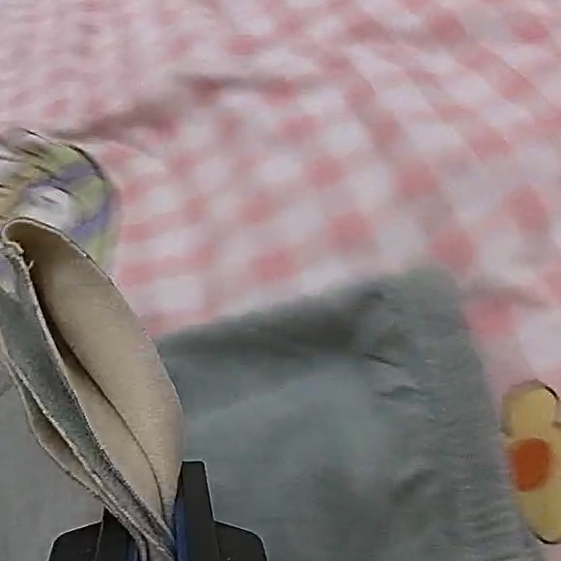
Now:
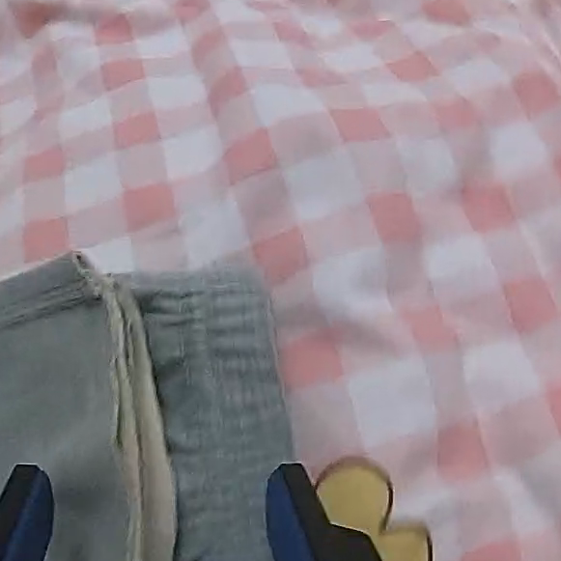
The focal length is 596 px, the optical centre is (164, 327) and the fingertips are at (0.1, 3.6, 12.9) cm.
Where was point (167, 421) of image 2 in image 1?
[400, 375]
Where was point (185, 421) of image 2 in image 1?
[412, 373]
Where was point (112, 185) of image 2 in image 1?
[316, 220]
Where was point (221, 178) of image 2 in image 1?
[399, 202]
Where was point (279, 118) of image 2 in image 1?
[430, 149]
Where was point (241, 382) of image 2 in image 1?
[452, 338]
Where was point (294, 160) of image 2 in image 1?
[448, 180]
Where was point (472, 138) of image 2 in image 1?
out of view
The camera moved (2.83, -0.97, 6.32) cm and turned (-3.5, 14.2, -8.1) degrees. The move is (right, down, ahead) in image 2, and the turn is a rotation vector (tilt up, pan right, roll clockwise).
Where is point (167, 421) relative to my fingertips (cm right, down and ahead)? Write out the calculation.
Match in image 1: (400, 375)
Lens distortion: too large to triangulate
Depth ≈ 13.9 cm
Right of the camera = (x - centre x) · depth / focal length = (167 - 164) · 13.9 / 596 = 0.1 cm
Down from the camera = (y - centre y) · depth / focal length = (421 - 327) · 13.9 / 596 = 2.2 cm
Offset = (right, down, depth) - fingertips = (0.1, 2.2, 13.9) - (0.1, 3.6, 12.9) = (0.0, -1.4, 1.0) cm
If I closed now, would that point be between the fingertips? maybe
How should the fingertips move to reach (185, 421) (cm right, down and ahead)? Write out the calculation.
Match in image 1: (412, 373)
Lens distortion: too large to triangulate
Depth ≈ 13.8 cm
Right of the camera = (x - centre x) · depth / focal length = (185 - 164) · 13.8 / 596 = 0.5 cm
Down from the camera = (y - centre y) · depth / focal length = (421 - 327) · 13.8 / 596 = 2.2 cm
Offset = (right, down, depth) - fingertips = (0.5, 2.2, 13.8) - (0.1, 3.6, 12.9) = (0.4, -1.4, 0.9) cm
If I closed now, would that point be between the fingertips? maybe
